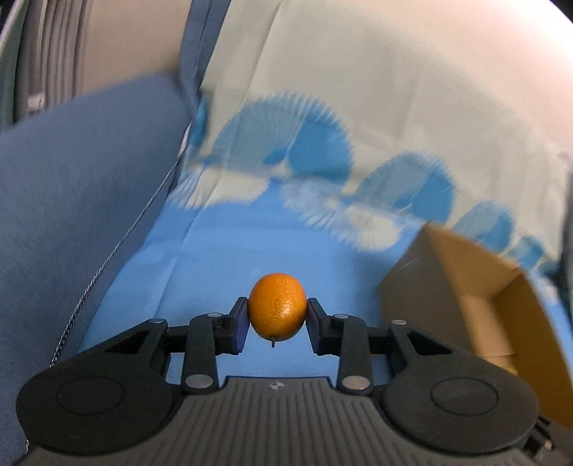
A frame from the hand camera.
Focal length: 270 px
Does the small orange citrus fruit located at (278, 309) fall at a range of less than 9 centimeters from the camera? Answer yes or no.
no
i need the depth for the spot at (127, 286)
about 28.0 centimeters
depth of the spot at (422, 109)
about 44.9 centimeters
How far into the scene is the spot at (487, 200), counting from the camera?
about 54.7 centimeters
